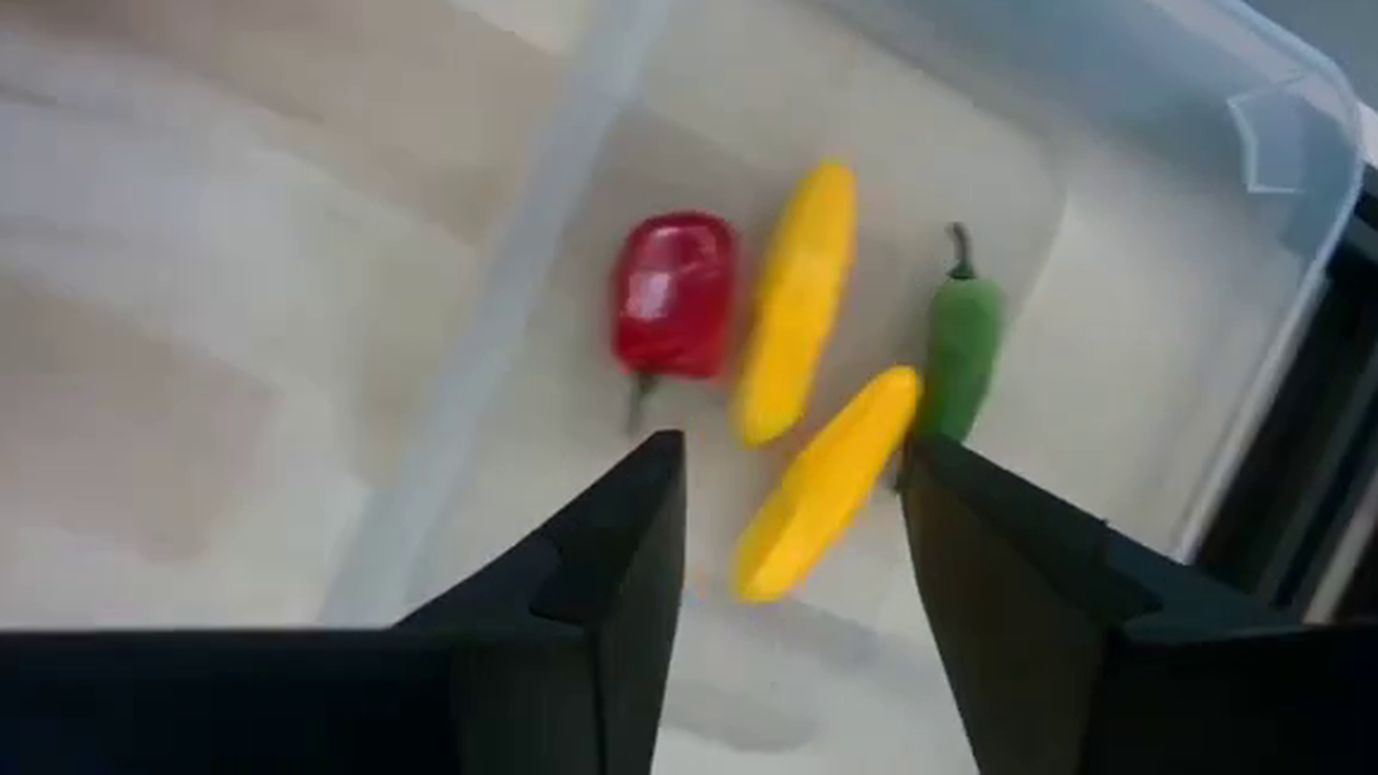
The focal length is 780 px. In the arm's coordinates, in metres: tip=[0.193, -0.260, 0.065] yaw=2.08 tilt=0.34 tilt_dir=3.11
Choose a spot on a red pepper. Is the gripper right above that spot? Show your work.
Red pepper: at (673, 277)
Going straight down, the gripper lands at: (736, 405)
Error right in the picture: about -0.015 m
Error up in the picture: about 0.028 m
Picture right, in the arm's axes = (cos(yaw), sin(yaw)) = (cos(2.08), sin(2.08)) = (-0.487, 0.873)
Picture up, in the arm's axes = (-sin(yaw), cos(yaw)) = (-0.873, -0.487)
Move = error right * picture right + error up * picture up = -0.015 * (-0.487, 0.873) + 0.028 * (-0.873, -0.487) = (-0.017, -0.027) m
Goal = tip + move = (0.193, -0.260) + (-0.017, -0.027) = (0.176, -0.287) m
Length of the move = sqrt((-0.017)^2 + (-0.027)^2) = 0.032 m
Lined up (within 0.02 m)? 0.032 >= 0.02, so no
